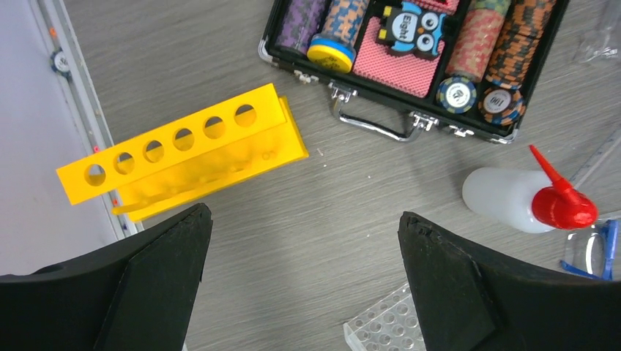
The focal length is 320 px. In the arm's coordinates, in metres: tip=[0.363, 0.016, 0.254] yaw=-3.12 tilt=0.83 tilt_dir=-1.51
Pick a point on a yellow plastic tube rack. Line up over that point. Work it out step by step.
Yellow plastic tube rack: pixel (236, 139)
Spot straight below the gripper: (315, 183)
Error right in the picture: about -0.073 m
Error up in the picture: about 0.047 m
Picture right, in the arm's axes = (cos(yaw), sin(yaw)) = (cos(-3.12), sin(-3.12)) = (-1.000, -0.022)
Picture up, in the arm's axes = (-sin(yaw), cos(yaw)) = (0.022, -1.000)
Move = error right * picture right + error up * picture up = -0.073 * (-1.000, -0.022) + 0.047 * (0.022, -1.000) = (0.074, -0.045) m
Target = tip + move = (0.363, 0.016) + (0.074, -0.045) = (0.437, -0.029) m
Length of the move = sqrt(0.074^2 + (-0.045)^2) = 0.087 m
Lined up before the move (within 0.02 m)? 0.087 >= 0.02, so no
